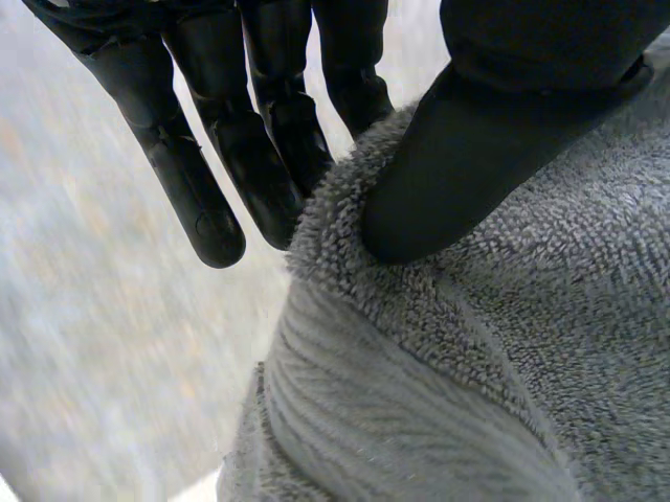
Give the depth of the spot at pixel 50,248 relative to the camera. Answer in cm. 58.0 cm
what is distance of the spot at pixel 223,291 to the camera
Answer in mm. 653 mm
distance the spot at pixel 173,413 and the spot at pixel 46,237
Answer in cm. 31.8 cm
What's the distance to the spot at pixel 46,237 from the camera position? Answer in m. 0.578 m
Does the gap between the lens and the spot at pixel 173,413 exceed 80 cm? no
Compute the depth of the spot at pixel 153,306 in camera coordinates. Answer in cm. 62.2 cm
